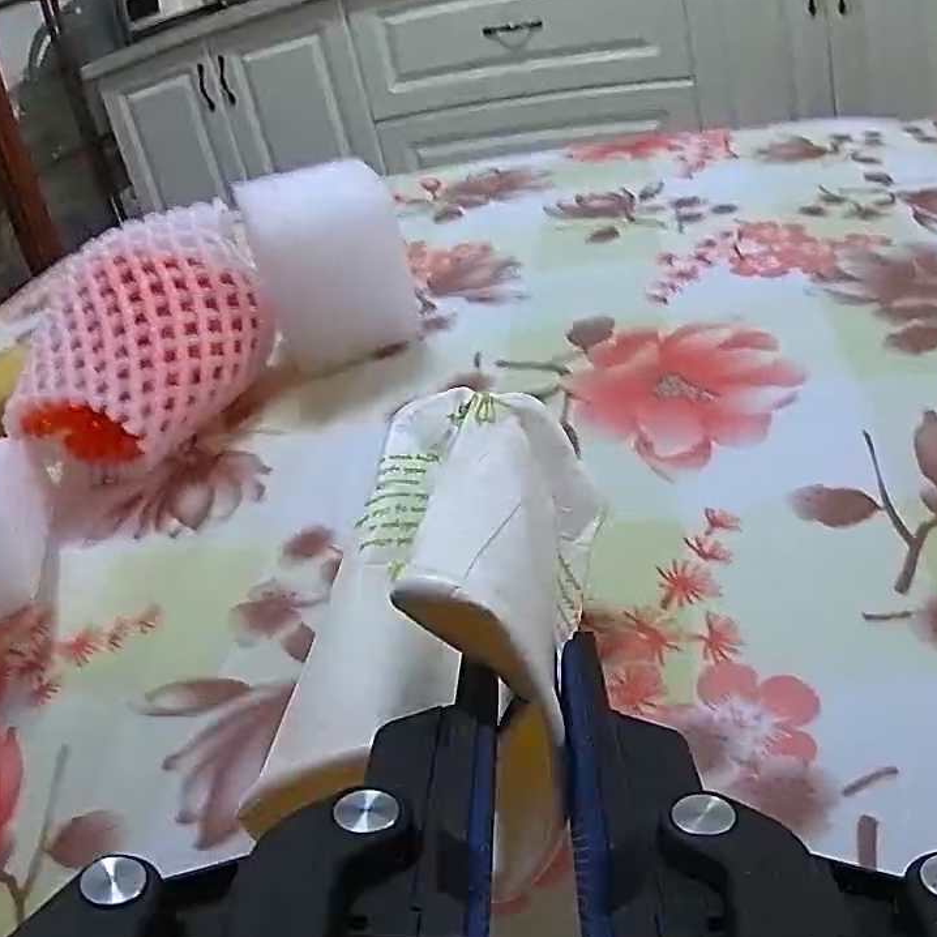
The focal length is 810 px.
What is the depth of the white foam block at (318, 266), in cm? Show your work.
True span ≈ 5.5 cm
Edge pixels: (258, 284), (404, 242)
Span in pixels = sqrt((404 - 258)^2 + (284 - 242)^2) = 152 px
Depth = focal length * true span / span in pixels = 810 * 5.5 / 152 = 29.3 cm
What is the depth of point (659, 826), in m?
0.07
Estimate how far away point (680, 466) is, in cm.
21.6
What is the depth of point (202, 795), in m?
0.16
